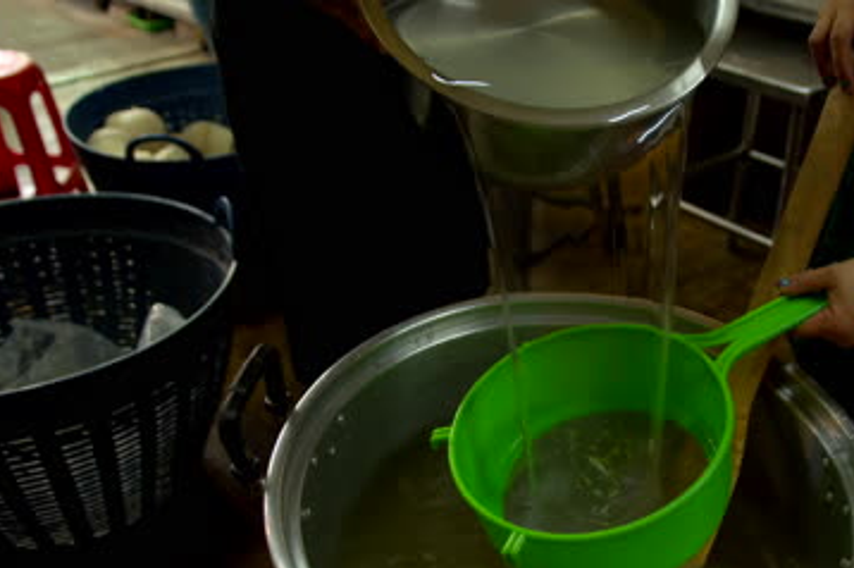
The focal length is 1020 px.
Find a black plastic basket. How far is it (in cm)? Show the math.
Pixel: (175, 113)
Endpoints: (72, 106), (242, 170)
Size in the image = sqrt((242 - 72)**2 + (170 - 106)**2) = 182 px
Real size ~ 30.4 cm
Distance from the camera = focal length * real size / size in the image = 1020 * 30.4 / 182 = 170.4 cm
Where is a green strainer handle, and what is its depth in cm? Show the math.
Pixel: (757, 328)
Endpoints: (700, 347), (826, 299)
Size in the image = sqrt((826 - 700)**2 + (347 - 299)**2) = 135 px
Real size ~ 11.1 cm
Distance from the camera = focal length * real size / size in the image = 1020 * 11.1 / 135 = 83.9 cm
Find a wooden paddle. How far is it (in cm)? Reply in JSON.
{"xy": [795, 247], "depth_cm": 87.2}
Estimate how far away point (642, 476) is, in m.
0.977
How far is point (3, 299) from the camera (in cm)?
128.1
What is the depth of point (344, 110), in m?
1.177
